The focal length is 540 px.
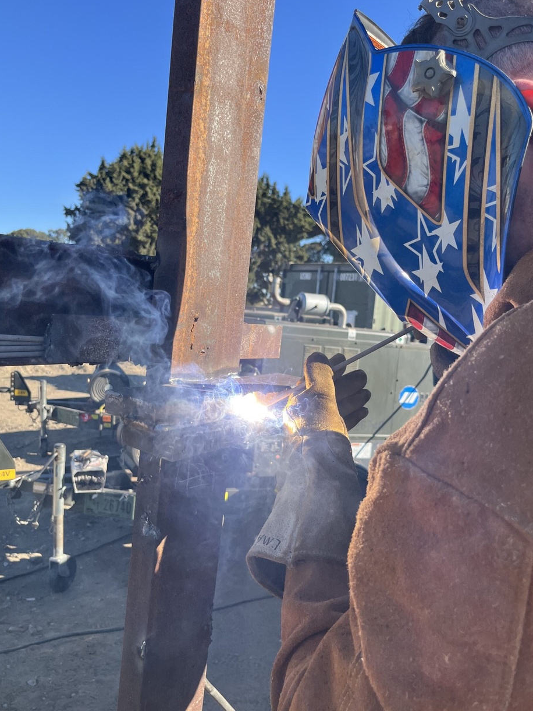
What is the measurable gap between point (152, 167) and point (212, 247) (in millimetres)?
10159

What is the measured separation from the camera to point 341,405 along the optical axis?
202 centimetres

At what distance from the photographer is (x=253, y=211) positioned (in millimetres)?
1680

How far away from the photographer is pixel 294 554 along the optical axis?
1.19m

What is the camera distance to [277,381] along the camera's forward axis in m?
1.87

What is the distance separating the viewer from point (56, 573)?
5025 mm

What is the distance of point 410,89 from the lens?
3.90 ft

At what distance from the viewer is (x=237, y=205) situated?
1540 mm

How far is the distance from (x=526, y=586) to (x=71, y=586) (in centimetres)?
547

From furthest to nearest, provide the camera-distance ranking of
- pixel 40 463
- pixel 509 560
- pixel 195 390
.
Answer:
pixel 40 463, pixel 195 390, pixel 509 560

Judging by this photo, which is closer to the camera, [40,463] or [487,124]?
[487,124]

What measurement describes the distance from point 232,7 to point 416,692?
4.97 feet

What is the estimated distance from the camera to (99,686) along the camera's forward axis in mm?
3960

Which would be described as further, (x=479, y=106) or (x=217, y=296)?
(x=217, y=296)

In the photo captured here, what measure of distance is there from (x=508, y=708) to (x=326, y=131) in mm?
1330

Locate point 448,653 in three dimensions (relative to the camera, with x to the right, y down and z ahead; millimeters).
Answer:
(232, 379, 688)

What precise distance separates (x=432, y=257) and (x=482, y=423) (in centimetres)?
66

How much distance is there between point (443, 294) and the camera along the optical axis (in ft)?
4.27

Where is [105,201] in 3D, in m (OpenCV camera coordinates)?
(-0.48, -0.45, 1.60)

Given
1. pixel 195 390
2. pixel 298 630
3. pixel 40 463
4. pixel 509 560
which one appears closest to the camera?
pixel 509 560

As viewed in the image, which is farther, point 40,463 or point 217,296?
point 40,463

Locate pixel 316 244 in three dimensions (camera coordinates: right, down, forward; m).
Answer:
(2.59, -5.73, 28.05)

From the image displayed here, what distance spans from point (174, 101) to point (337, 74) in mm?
444
